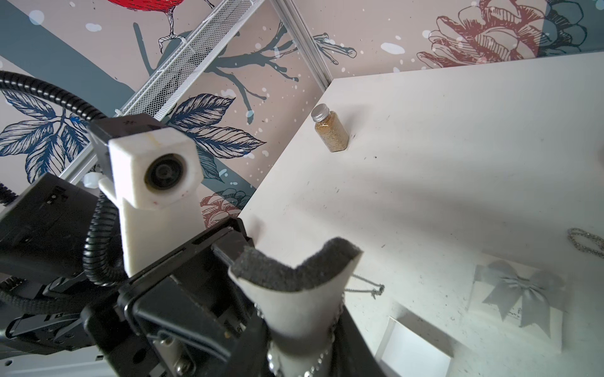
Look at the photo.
Q: What's the camera's distance to the point at x=535, y=129? Use cm.
A: 32.7 cm
Q: For this photo, is the point at x=66, y=299 or the point at x=448, y=192 closer to the camera?
A: the point at x=66, y=299
Q: Work out how far the point at x=395, y=260 is from the camera's viewpoint. Use cm.
A: 34.8 cm
Q: Estimate the true distance between the point at x=395, y=260 and the point at x=234, y=123. Use cm.
A: 55.6 cm
